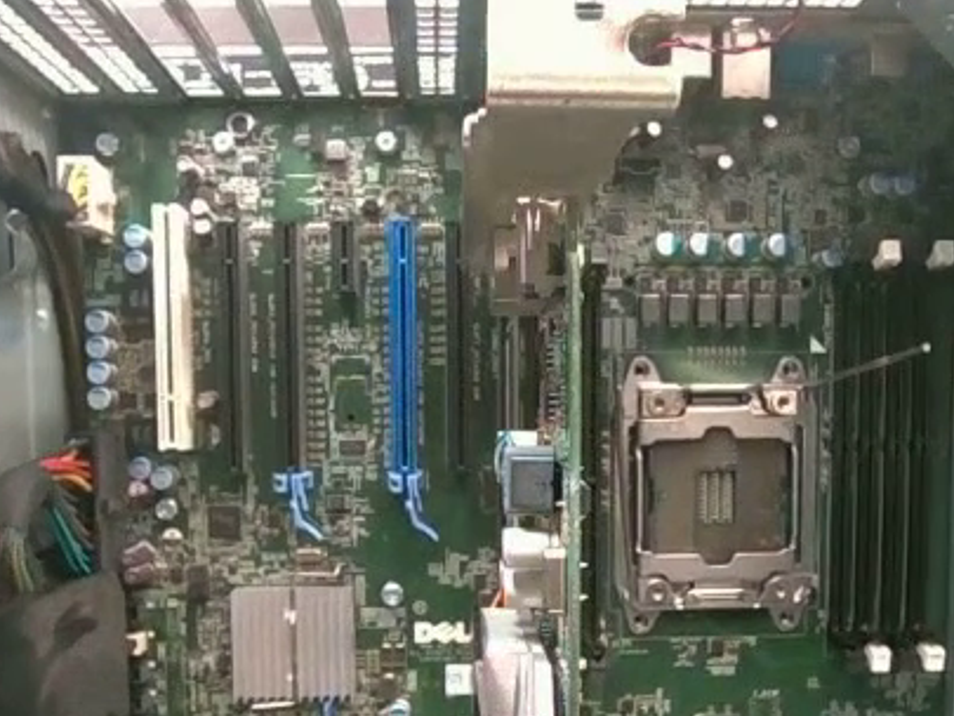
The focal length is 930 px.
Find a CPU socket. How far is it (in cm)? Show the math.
Location: (717, 460)
Edge pixels: (716, 385), (716, 608)
Size in pixels = 608 - 385 = 223 px
True size ≈ 8.3 cm
Depth = focal length × true size / size in pixels = 930 × 8.3 / 223 = 34.6 cm
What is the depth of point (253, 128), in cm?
33.2
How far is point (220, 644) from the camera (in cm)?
34.4
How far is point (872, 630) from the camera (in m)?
0.348
